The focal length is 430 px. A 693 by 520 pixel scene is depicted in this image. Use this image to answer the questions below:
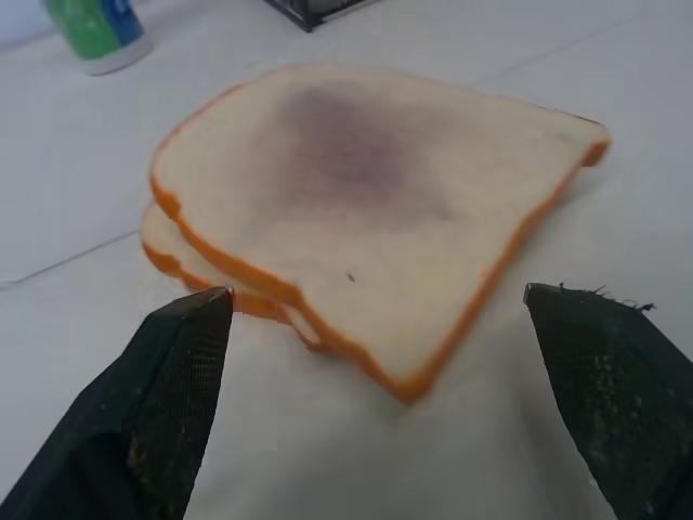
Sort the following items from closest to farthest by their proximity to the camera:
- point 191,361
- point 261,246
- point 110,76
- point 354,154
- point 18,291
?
point 191,361
point 261,246
point 354,154
point 18,291
point 110,76

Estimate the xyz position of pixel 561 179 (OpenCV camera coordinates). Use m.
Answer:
(0.067, -0.026, 0.132)

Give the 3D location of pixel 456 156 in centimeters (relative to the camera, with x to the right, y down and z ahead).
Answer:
(3.7, -3.5, 14.2)

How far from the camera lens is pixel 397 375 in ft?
0.333

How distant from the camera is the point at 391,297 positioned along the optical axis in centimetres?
11.1

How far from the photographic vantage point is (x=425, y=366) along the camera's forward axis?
10.1 centimetres

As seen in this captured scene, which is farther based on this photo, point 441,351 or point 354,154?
point 354,154

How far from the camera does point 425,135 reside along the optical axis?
153 mm

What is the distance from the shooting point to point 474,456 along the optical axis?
3.93 inches

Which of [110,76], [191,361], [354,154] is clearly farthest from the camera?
[110,76]

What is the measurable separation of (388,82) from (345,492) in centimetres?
15.9

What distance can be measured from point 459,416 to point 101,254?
163 millimetres

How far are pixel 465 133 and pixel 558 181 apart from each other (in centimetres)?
3.6

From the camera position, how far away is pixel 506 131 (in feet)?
0.484

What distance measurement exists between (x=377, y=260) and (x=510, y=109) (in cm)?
8.4

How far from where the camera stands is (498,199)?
127 millimetres

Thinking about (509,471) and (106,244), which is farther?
(106,244)

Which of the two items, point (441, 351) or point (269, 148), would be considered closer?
point (441, 351)

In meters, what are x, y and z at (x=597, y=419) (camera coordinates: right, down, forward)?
(0.043, 0.027, 0.073)

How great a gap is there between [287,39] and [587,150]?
246 millimetres

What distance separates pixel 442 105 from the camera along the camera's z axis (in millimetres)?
165

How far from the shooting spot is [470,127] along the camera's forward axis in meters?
0.152

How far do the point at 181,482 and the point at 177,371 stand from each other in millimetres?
18
